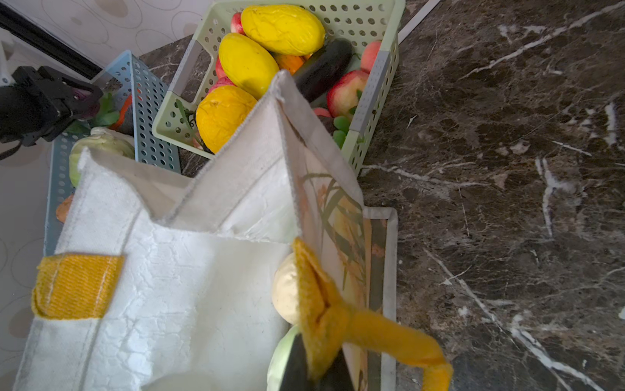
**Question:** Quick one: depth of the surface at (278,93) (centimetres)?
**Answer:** 10.7 centimetres or so.

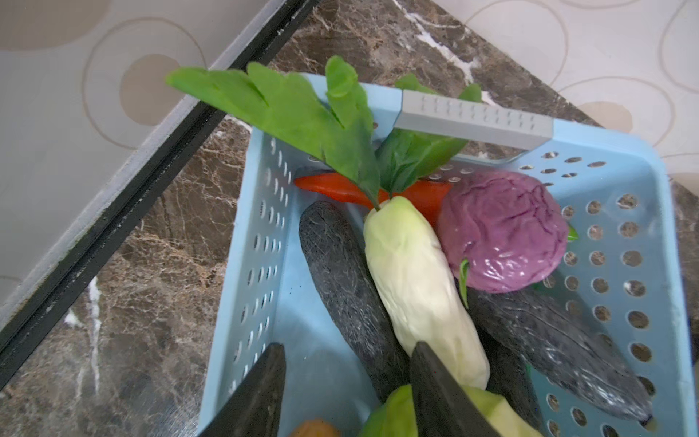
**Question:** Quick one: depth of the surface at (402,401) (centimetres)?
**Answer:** 11.5 centimetres or so.

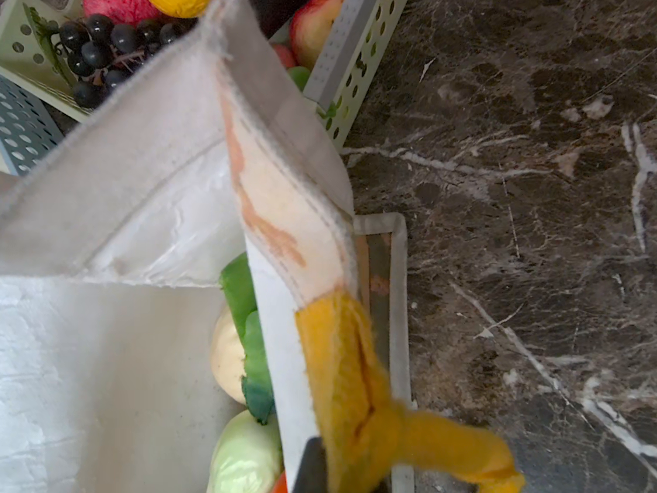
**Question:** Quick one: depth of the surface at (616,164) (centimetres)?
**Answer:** 22.4 centimetres or so.

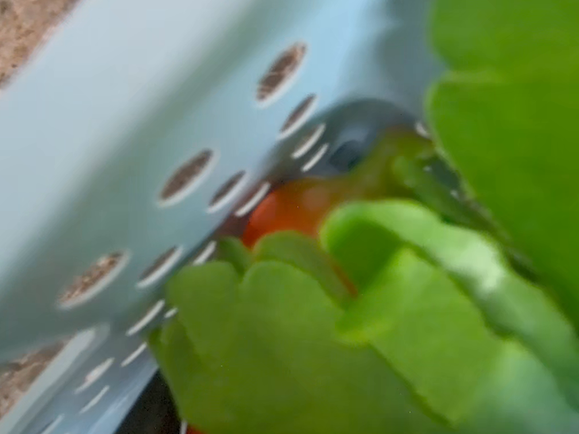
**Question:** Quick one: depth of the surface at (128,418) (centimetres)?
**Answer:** 7.3 centimetres or so.

